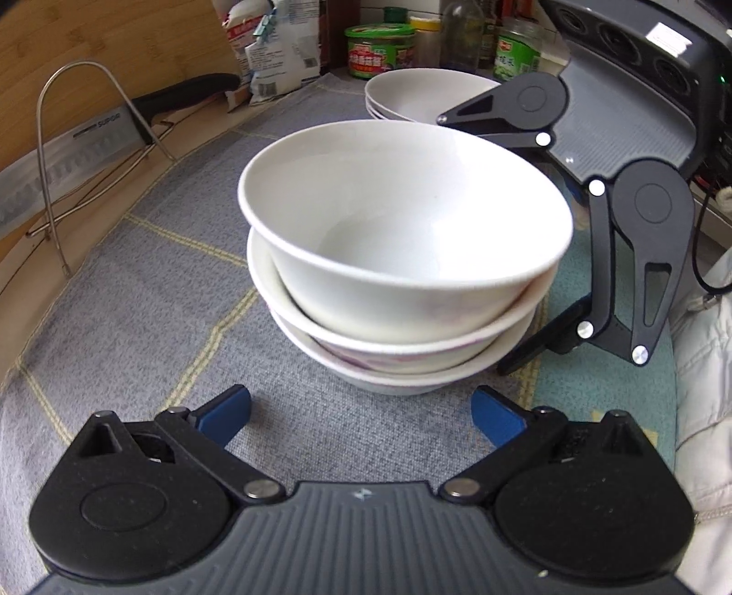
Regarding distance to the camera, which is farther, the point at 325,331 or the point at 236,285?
the point at 236,285

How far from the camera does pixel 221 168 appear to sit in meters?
0.273

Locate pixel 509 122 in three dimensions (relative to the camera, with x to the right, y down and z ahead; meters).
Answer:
(0.080, -0.100, 0.154)

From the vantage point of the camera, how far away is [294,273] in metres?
0.084

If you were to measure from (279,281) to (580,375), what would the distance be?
0.163 meters

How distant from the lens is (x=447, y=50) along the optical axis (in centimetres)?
42.8

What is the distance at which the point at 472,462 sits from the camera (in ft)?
0.455

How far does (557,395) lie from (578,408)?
1.5 cm

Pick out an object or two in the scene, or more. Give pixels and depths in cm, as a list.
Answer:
- mat [137,321]: 18.0 cm

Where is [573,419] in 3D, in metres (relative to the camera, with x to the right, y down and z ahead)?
(0.109, 0.058, 0.145)

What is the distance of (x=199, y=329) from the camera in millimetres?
178

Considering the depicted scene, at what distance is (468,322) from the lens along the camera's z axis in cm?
8.3

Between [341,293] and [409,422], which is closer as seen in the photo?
[341,293]

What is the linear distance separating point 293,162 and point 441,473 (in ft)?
0.482

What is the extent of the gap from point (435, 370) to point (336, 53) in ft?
1.773

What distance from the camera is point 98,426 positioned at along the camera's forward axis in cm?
6.8

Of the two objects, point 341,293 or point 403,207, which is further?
point 403,207

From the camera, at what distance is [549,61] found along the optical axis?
40.4 cm
